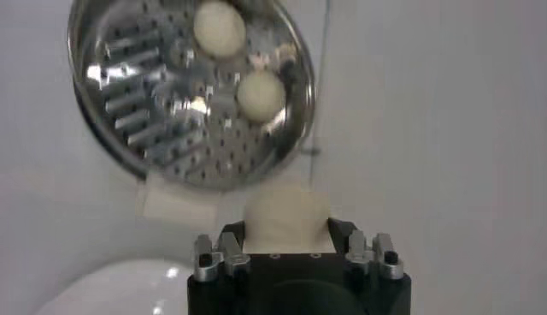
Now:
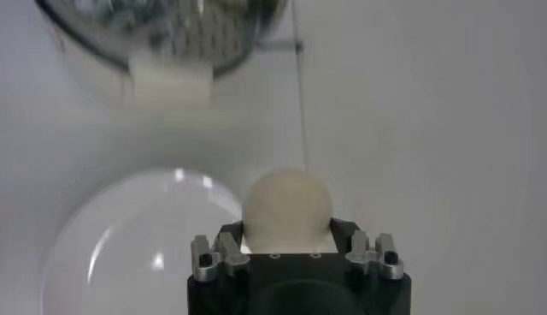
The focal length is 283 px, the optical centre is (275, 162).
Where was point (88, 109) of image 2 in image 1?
[101, 185]
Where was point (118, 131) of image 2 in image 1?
[122, 210]
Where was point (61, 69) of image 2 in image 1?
[89, 145]
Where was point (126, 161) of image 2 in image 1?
[121, 241]
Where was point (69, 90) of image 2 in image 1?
[90, 165]
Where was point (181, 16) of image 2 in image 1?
[208, 130]
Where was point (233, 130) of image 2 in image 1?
hidden
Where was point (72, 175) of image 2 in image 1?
[64, 249]
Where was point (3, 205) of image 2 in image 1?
out of view
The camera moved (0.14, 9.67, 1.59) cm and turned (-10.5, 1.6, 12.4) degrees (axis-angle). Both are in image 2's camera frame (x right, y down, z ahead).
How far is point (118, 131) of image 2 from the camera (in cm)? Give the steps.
In image 1: (122, 210)
Lens distortion: small
Corrected for the turn = (122, 210) rotated by (10.5, -1.6, -12.4) degrees = (124, 191)
Shift in y = 191 − 131 = 60 px
Pixels from centre = 191 − 162 = 29 px
Depth = (focal length × move down − pixels from centre × move ahead) / shift = (283 × 9.67 − 29 × 1.59) / 60 = (2736.61 − 46.11) / 60 = 2690.5 / 60 = 44.8 cm
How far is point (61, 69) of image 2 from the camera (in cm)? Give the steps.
In image 1: (89, 145)
Lens distortion: small
Corrected for the turn = (89, 145) rotated by (10.5, -1.6, -12.4) degrees = (70, 135)
Shift in y = 135 − 69 = 66 px
Pixels from centre = 135 − 162 = -27 px
Depth = (focal length × move down − pixels from centre × move ahead) / shift = (283 × 9.67 − (-27) × 1.59) / 66 = (2736.61 − (-42.93)) / 66 = 2779.54 / 66 = 42.1 cm
